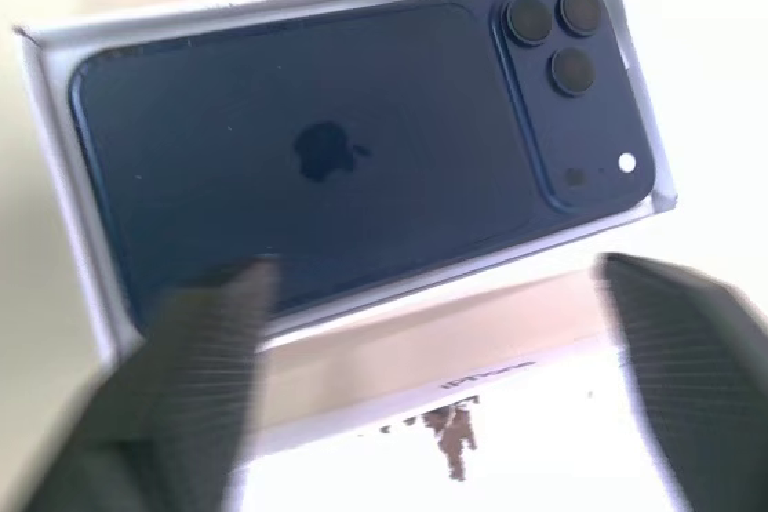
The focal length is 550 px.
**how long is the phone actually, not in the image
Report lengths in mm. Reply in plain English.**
The physical length of the phone comes to roughly 164 millimeters.

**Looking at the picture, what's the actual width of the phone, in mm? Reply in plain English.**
The phone has a width of 78 millimeters.

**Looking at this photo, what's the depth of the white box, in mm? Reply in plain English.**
In camera coordinates, the white box has a depth of 136 millimeters.

